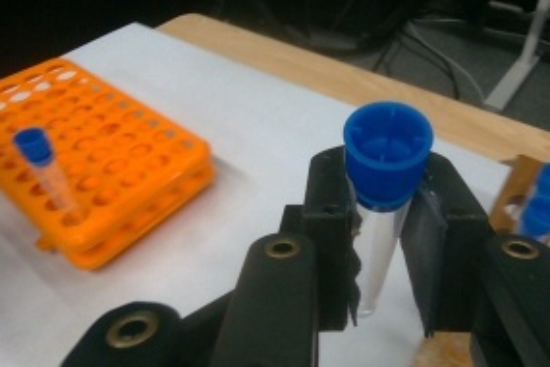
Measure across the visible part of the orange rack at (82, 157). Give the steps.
Real size ≈ 12.8 cm
Edges: (15, 202), (132, 97)
Size in the image = √((132 - 15)² + (202 - 97)²) = 157 px
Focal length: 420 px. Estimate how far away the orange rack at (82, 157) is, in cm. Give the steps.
Depth = focal length × real size / size in the image = 420 × 12.8 / 157 = 34.2 cm
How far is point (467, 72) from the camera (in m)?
1.655
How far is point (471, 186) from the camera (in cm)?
36.4
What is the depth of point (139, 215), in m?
0.312
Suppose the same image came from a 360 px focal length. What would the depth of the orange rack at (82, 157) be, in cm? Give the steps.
Depth = focal length × real size / size in the image = 360 × 12.8 / 157 = 29.4 cm
